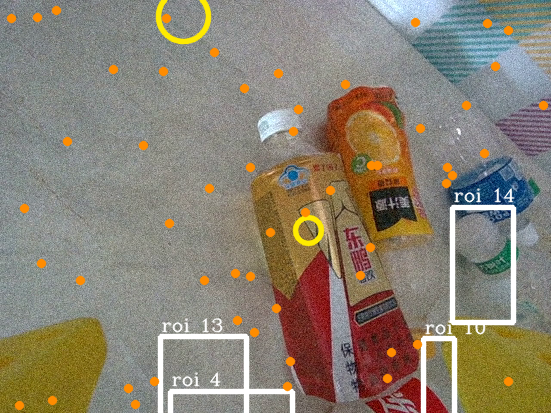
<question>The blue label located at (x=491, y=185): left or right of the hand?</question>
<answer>right</answer>
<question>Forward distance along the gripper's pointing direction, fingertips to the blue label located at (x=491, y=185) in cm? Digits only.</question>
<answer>23.1</answer>
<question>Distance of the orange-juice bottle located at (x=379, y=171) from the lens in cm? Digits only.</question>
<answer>24.6</answer>
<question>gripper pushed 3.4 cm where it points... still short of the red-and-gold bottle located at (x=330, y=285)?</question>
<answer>yes</answer>
